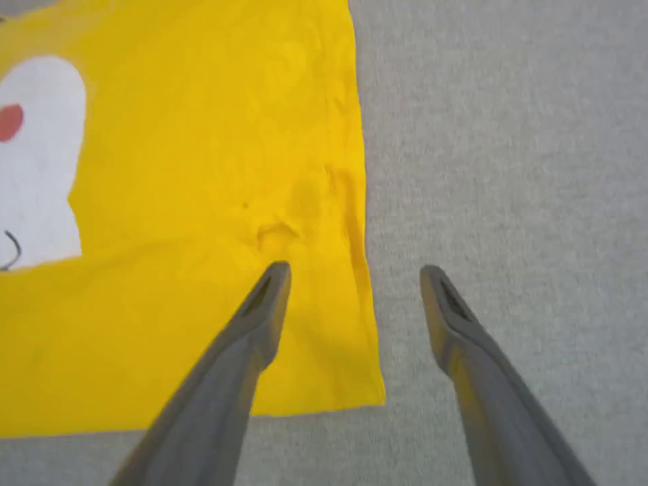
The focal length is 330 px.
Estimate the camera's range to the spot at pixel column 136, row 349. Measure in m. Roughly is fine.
It's 0.15 meters away.
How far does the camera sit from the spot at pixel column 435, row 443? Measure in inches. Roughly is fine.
Around 5 inches.
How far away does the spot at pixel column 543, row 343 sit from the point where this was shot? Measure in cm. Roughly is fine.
I'd estimate 13 centimeters.
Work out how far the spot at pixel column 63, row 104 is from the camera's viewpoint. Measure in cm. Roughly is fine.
Estimated at 18 centimeters.
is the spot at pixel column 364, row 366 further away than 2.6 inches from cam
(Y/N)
Y
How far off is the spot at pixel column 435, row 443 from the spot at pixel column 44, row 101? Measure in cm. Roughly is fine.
My estimate is 26 centimeters.
